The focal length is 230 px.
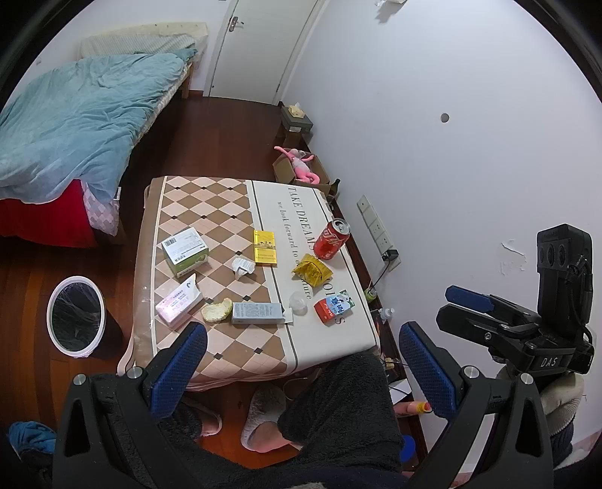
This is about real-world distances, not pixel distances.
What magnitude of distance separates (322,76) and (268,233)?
1.767m

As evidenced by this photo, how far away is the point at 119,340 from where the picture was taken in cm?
60.7

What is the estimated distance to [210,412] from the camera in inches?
23.75

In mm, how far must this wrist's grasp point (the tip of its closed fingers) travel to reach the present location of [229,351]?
357

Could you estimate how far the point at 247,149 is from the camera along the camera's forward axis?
5.300 ft

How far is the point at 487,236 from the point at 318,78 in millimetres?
1858

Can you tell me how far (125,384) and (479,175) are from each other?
0.967 m

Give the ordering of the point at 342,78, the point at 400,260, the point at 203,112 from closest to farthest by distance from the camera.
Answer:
the point at 400,260 < the point at 342,78 < the point at 203,112

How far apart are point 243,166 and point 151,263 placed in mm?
1208

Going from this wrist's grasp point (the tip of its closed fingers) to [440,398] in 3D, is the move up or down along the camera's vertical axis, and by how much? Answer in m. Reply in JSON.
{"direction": "down", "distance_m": 0.022}

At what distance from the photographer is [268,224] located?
0.644m

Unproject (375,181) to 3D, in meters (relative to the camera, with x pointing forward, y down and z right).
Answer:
(1.145, -0.396, 0.380)

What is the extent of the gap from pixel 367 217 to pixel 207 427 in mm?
1203

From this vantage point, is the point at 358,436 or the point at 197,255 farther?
the point at 197,255

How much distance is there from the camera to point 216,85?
1.970 metres

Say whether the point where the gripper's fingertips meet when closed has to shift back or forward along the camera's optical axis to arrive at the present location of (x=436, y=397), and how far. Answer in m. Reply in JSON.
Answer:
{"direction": "back", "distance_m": 0.060}

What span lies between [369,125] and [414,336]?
134.4cm

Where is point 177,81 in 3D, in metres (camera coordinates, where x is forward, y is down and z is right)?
(1.088, -1.224, -0.889)

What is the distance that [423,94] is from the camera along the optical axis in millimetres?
774

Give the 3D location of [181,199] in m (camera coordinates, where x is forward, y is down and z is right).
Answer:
(0.580, -0.159, -0.346)

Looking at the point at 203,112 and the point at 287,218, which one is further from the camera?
the point at 203,112

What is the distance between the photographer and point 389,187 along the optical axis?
1.054 m

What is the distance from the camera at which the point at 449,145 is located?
722mm

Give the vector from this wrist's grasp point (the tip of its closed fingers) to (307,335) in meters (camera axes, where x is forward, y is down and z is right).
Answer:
(0.367, 0.145, 0.010)

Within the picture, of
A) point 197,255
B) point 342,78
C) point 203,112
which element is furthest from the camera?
point 203,112

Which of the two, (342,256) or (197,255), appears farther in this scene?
(342,256)

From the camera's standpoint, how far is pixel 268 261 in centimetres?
56.0
